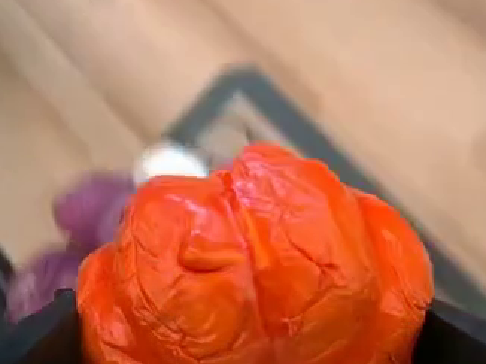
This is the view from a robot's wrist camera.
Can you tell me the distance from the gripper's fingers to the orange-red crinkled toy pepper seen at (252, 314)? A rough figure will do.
0.03 metres
